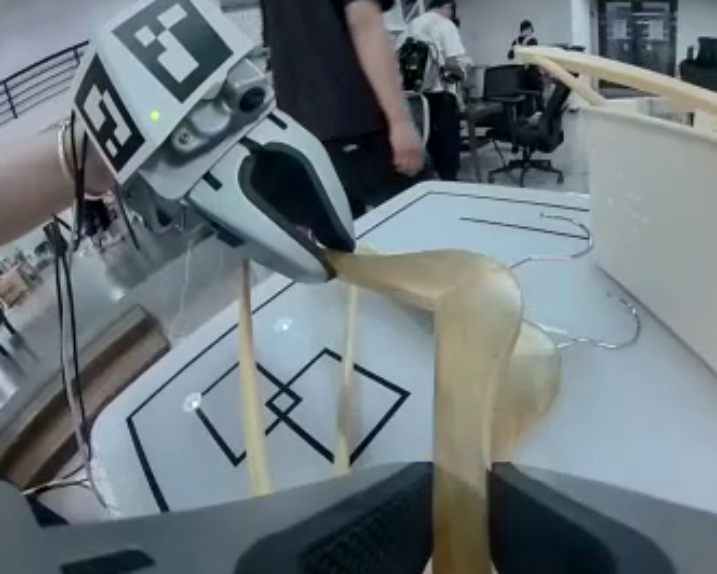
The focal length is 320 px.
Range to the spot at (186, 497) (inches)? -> approx. 8.5 in
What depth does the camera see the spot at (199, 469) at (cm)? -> approx. 23.5 cm
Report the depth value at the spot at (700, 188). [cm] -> approx. 11.1 cm
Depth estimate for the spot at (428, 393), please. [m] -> approx. 0.217 m
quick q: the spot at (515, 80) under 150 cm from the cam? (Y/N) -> N
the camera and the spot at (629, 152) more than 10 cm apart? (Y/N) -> Y
